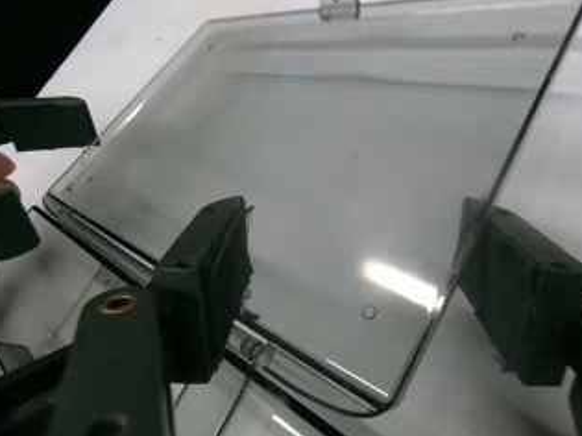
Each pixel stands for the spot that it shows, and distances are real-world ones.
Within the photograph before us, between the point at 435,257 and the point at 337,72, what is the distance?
11.3 centimetres

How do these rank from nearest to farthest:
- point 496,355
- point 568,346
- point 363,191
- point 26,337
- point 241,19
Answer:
point 568,346 → point 496,355 → point 363,191 → point 26,337 → point 241,19

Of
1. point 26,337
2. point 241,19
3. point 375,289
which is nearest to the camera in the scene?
point 375,289

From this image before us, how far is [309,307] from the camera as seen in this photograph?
13.5 cm

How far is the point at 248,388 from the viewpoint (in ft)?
0.44

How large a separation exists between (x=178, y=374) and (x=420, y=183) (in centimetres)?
9.9

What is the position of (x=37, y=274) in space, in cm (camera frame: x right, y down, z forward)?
(-14.7, 3.3, 24.5)

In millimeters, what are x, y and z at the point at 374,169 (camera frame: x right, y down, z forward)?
(31, -18, 149)

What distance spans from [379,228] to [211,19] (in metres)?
0.23

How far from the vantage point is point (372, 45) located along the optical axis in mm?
184

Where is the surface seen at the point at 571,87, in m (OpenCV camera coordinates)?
(0.092, -0.043, 0.124)

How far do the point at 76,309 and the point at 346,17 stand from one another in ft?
0.66

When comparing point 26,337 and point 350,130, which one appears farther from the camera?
point 26,337

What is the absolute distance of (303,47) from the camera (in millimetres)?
212

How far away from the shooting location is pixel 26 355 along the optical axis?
19.5 centimetres

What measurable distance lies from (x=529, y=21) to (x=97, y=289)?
0.23 metres

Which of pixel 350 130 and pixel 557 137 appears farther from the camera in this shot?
pixel 350 130

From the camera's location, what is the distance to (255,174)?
0.18 metres

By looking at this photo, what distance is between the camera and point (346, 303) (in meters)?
0.13

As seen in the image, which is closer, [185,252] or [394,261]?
[185,252]

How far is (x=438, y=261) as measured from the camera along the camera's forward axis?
11.0 centimetres

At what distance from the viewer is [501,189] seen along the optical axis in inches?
4.48

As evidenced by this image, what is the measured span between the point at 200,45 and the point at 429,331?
245 millimetres
